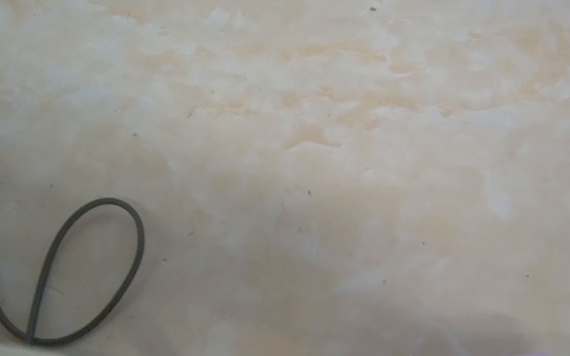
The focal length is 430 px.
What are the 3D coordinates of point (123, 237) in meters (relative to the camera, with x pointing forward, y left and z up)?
(0.193, 0.069, -0.026)

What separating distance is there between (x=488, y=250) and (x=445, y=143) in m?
0.052

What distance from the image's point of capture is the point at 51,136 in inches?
8.98

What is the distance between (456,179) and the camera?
189 millimetres

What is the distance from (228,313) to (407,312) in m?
0.071

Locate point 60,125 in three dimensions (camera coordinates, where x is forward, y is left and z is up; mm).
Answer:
(232, 109, 21)

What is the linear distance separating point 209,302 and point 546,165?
0.156 m

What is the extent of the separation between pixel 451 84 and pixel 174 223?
0.146 metres

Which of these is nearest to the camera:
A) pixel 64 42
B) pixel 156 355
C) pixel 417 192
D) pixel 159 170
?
pixel 156 355

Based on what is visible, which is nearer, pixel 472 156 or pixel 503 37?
pixel 472 156

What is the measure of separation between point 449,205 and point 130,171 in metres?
0.145

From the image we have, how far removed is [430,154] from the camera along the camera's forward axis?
0.197m

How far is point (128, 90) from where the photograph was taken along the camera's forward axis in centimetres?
23.9

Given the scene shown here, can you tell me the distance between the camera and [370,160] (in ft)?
0.655

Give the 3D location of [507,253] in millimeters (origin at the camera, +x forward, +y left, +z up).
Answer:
(168, -91, -29)

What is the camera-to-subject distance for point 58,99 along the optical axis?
0.790 feet

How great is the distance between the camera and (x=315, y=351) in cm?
15.8

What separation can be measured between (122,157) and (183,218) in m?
0.045

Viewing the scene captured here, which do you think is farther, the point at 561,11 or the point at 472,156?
the point at 561,11

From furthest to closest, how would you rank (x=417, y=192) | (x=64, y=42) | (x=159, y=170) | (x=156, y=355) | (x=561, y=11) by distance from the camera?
(x=64, y=42) → (x=561, y=11) → (x=159, y=170) → (x=417, y=192) → (x=156, y=355)

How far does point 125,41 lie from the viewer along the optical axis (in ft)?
0.845

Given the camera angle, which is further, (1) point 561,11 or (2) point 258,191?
(1) point 561,11

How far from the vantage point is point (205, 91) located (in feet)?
0.764
